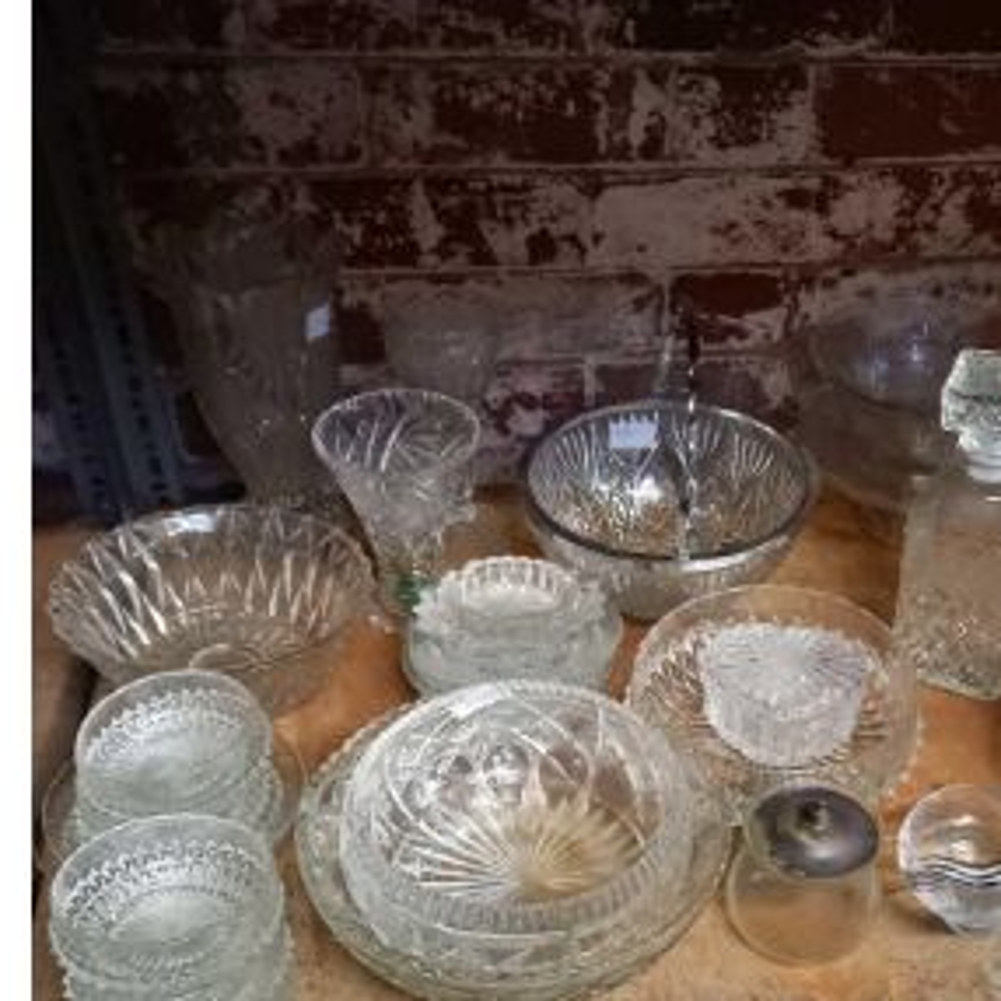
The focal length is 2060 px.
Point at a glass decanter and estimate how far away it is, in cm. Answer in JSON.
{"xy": [978, 530], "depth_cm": 131.6}
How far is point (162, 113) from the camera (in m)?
1.33
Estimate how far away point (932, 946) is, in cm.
118.5
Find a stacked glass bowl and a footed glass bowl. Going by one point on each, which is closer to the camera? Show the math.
Stacked glass bowl: at (519, 845), depth ≈ 124.5 cm
Footed glass bowl: at (215, 600), depth ≈ 139.4 cm
Comparison: 124.5 < 139.4
Answer: stacked glass bowl
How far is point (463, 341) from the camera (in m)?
1.43
